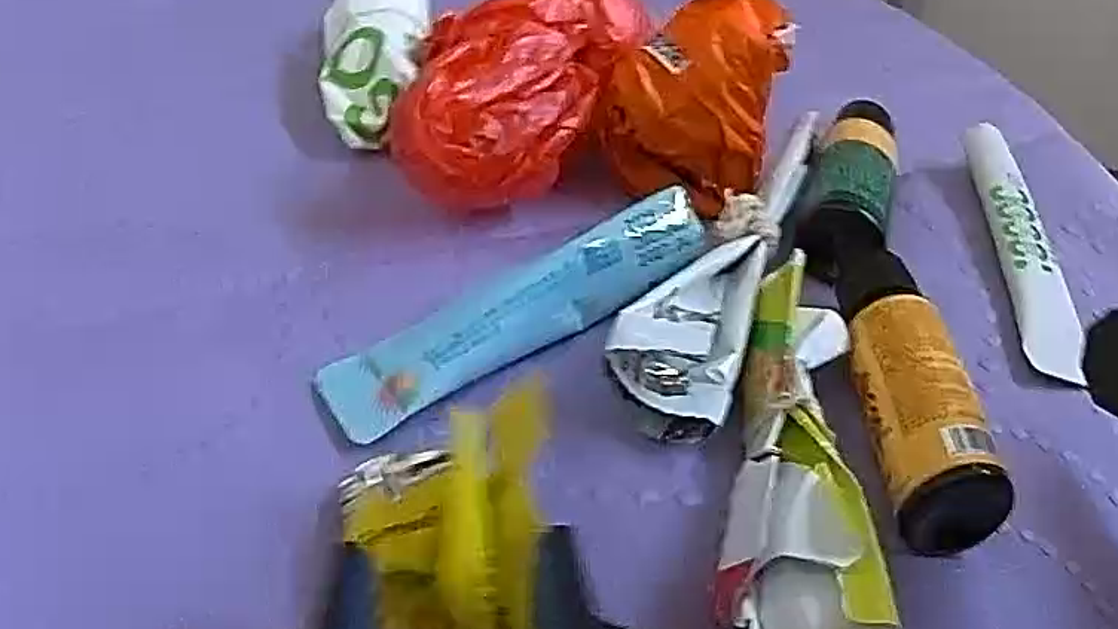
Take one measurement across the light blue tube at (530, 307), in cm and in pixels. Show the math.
Real size: about 8.6 cm
Edge pixels: (332, 413), (698, 219)
Size in the image = sqrt((698 - 332)^2 + (413 - 219)^2) = 414 px
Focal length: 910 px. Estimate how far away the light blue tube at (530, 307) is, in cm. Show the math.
Depth = focal length * real size / size in the image = 910 * 8.6 / 414 = 18.9 cm
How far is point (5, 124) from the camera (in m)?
0.253
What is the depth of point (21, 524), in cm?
15.1
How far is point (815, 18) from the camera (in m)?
0.324
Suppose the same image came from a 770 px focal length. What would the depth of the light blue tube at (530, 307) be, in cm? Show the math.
Depth = focal length * real size / size in the image = 770 * 8.6 / 414 = 16.0 cm
